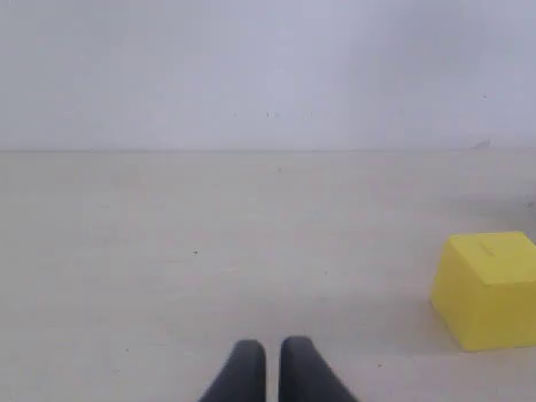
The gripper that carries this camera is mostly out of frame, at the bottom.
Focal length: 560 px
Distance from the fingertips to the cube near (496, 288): 28 cm.
